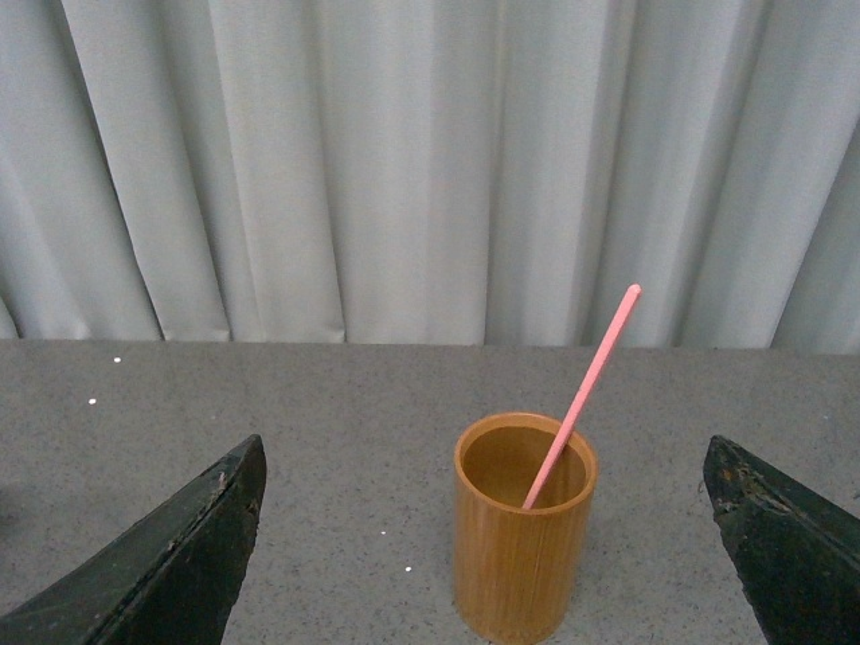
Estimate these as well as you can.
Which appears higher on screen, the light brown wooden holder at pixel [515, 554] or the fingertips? The fingertips
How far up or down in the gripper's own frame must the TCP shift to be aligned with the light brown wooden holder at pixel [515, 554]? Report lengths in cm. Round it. Down 19 cm
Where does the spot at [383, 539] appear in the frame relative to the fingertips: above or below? Below
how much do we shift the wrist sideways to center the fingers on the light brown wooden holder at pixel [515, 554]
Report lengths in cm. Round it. Right 4 cm
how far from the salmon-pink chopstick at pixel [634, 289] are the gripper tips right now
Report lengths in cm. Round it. 24 cm
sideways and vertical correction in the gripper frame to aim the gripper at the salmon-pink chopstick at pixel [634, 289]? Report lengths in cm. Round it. Right 11 cm / down 7 cm
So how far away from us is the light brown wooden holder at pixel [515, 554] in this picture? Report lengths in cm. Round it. 30 cm
